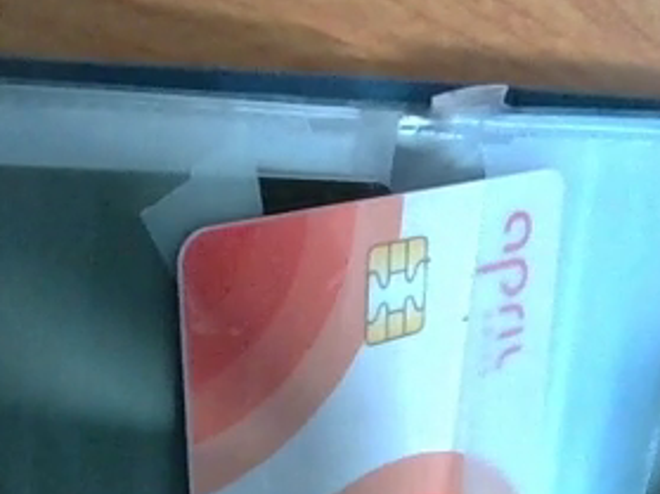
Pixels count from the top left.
Input: Please tell me the depth of the spot at column 259, row 10 as seen from the camera. Measure in inches. Just the number.
Output: 4.0
Input: Give the depth of the spot at column 36, row 379 relative to the camera. Measure in inches. Just the number.
Output: 3.2
Input: What is the distance between the spot at column 259, row 10 and the spot at column 93, row 216, measured point to point, in inches? Just the number.
Output: 1.3
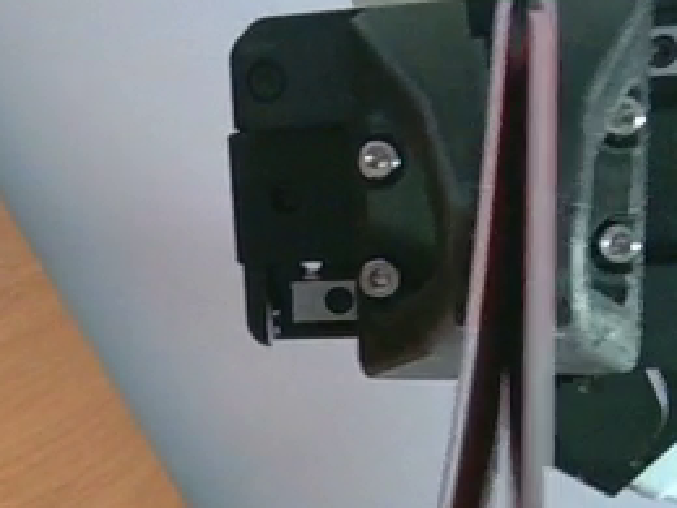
Input: Please tell me the depth of the spot at column 76, row 485 as seen from the camera. Measure in inches. Just the number.
Output: 26.1
Input: Give the depth of the spot at column 373, row 240 relative to the camera. Measure in inches. Just the number.
Output: 7.3
Input: What is the distance between the spot at column 292, row 459 and the spot at column 76, row 485, measured point to point, in inches? Just the number.
Output: 8.6
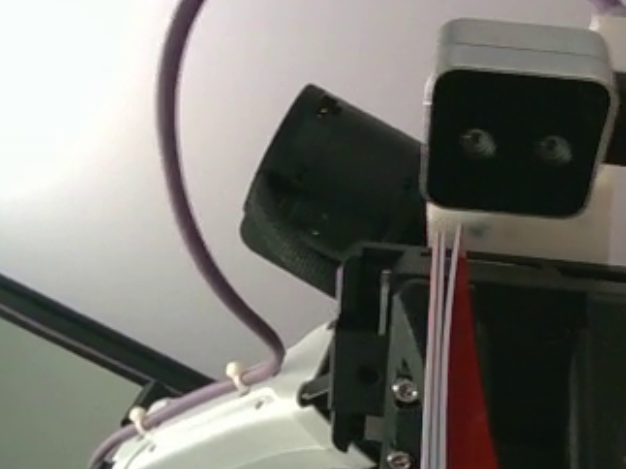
Input: Please tell me the depth of the spot at column 165, row 264 as seen from the camera. Measure in inches. Just the number.
Output: 30.9
Input: Give the depth of the spot at column 561, row 270 relative to the camera. Measure in inches. Just the number.
Output: 7.7
Input: What is the distance between the spot at column 446, row 349 and the spot at column 462, row 2, measured point to point, in inches? Just the number.
Output: 21.2
